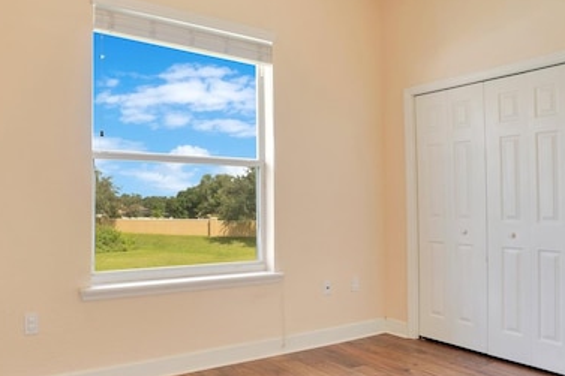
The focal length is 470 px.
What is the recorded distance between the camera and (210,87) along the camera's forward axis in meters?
3.35

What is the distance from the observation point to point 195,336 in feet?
9.99

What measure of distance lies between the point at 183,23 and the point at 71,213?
143 centimetres

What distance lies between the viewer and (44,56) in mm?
2602

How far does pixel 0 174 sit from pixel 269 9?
2.17m

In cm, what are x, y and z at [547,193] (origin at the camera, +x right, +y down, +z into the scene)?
(168, 5, 317)

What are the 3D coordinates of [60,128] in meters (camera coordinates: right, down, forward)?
(-1.28, -0.34, 2.63)

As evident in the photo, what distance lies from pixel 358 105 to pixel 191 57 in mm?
1507

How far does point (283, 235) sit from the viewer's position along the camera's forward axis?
11.5ft

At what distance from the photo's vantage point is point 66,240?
261 centimetres

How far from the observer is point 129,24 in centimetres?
290

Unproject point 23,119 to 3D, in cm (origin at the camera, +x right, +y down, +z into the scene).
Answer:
(-143, -38, 251)

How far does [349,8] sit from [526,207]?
2.09 metres

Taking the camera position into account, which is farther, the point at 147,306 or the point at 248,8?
the point at 248,8

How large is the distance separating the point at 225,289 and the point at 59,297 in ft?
3.57

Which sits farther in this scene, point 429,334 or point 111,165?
point 429,334

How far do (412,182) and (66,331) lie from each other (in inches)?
112

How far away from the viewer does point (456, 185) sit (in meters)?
3.70

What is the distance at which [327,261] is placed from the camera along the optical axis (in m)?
3.76

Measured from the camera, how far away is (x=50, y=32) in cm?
263

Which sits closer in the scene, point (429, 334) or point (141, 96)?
point (141, 96)

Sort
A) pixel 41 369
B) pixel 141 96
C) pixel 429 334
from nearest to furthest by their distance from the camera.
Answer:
pixel 41 369 < pixel 141 96 < pixel 429 334

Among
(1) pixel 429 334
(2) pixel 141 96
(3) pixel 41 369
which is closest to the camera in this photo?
(3) pixel 41 369
